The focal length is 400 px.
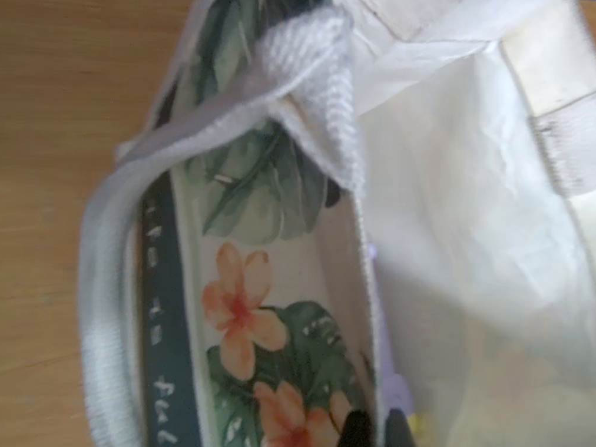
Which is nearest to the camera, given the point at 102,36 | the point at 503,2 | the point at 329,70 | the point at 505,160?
the point at 329,70

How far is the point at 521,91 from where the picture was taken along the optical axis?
6.32 inches

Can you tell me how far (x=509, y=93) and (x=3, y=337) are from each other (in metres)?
0.346

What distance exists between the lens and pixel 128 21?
1.210ft

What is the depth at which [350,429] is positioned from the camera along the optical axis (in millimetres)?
88

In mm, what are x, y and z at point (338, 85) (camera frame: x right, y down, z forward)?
(9, -26, 80)

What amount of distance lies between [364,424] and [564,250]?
15.0cm

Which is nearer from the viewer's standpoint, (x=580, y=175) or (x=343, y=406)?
(x=343, y=406)

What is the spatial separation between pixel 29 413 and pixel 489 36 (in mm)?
349

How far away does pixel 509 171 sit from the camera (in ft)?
0.572

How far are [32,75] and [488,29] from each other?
349 mm

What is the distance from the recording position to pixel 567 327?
0.185m

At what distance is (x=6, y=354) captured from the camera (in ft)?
1.004

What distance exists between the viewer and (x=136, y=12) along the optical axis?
0.371 meters

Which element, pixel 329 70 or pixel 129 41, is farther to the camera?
pixel 129 41

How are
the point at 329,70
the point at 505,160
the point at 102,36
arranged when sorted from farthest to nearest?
the point at 102,36, the point at 505,160, the point at 329,70

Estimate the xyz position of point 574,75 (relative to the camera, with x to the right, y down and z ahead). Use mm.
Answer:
(120, -60, 151)

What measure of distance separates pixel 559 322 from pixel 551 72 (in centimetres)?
11.7

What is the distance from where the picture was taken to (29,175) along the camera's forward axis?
332 mm

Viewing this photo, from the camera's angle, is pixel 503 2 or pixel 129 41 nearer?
pixel 503 2

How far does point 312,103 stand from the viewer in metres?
0.082

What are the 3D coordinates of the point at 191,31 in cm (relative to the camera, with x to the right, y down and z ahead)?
(-3.4, -6.0, 13.6)

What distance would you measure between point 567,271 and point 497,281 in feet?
0.111
